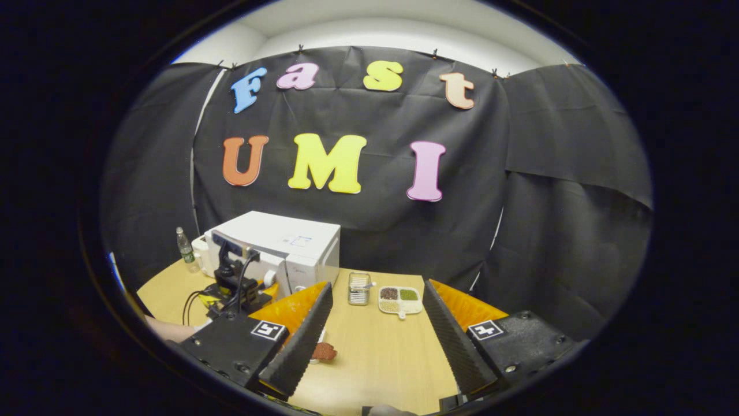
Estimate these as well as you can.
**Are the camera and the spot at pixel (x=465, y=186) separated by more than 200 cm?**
no

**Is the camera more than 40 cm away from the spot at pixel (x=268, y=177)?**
yes

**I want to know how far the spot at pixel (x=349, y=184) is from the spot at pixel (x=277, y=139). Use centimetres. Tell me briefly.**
Somewhere around 47.1 cm.

